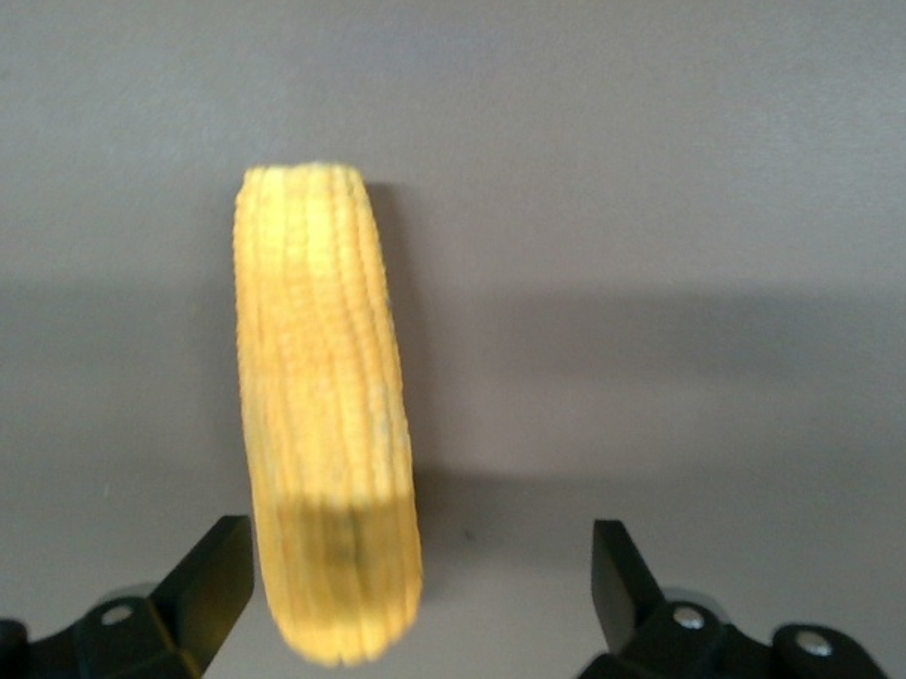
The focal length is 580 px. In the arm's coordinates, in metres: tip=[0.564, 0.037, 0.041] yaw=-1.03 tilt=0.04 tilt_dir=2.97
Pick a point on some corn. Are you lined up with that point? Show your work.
Corn: at (320, 379)
Where the gripper would land: (438, 465)
Gap right in the picture: about -0.028 m
Gap up in the picture: about 0.044 m
Picture right, in the arm's axes = (cos(yaw), sin(yaw)) = (cos(-1.03), sin(-1.03)) = (0.515, -0.857)
Picture up, in the arm's axes = (-sin(yaw), cos(yaw)) = (0.857, 0.515)
Move = gap right * picture right + gap up * picture up = -0.028 * (0.515, -0.857) + 0.044 * (0.857, 0.515) = (0.023, 0.047) m
New position = tip + move = (0.564, 0.037) + (0.023, 0.047) = (0.587, 0.084) m
Length of the move = sqrt(0.023^2 + 0.047^2) = 0.052 m
Lined up (within 0.02 m)? 0.052 >= 0.02, so no
